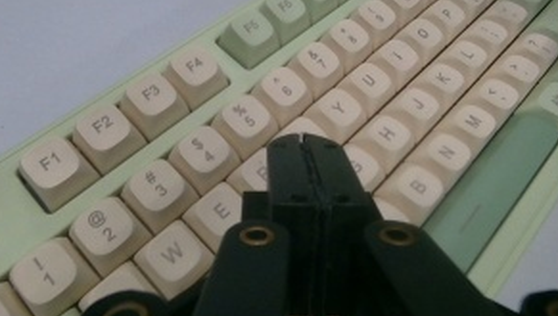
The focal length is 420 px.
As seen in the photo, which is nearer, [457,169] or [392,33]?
[457,169]

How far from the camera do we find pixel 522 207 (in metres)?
0.147

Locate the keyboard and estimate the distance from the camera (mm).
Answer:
(139, 154), 137 mm

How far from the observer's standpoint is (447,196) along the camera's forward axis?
0.480 ft

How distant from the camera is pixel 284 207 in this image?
0.256ft

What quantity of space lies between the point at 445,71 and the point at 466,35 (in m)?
0.028

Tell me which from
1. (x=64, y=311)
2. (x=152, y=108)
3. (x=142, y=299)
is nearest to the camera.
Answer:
(x=142, y=299)

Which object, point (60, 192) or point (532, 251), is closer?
point (60, 192)

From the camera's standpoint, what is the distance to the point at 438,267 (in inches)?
2.54

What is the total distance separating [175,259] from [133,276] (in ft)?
0.041

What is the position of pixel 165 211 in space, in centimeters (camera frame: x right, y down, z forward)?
(-3.4, 1.6, 12.5)

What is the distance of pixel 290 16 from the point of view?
0.166 m

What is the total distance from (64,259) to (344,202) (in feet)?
0.267

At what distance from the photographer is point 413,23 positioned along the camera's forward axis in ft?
0.584

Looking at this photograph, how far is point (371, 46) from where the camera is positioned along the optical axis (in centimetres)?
17.1

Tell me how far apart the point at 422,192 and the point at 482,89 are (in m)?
0.057

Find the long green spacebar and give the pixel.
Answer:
(488, 182)

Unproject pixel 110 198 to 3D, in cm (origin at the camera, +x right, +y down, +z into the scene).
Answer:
(-5.1, 1.2, 12.2)

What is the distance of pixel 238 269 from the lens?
0.063 metres
